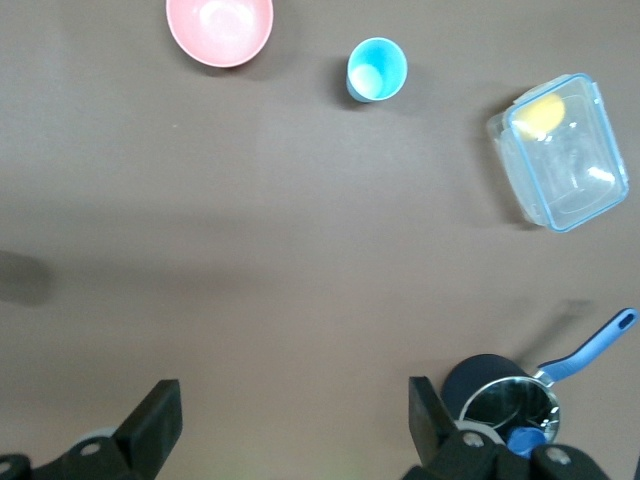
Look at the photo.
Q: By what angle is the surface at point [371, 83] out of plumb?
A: 82°
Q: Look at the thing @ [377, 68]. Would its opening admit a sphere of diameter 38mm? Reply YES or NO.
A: YES
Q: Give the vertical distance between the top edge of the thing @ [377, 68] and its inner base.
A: 49mm
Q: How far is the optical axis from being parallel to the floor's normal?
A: 11°
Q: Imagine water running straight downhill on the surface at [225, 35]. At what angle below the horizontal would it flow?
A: 1°
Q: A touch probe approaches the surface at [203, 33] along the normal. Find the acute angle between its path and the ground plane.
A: 69°
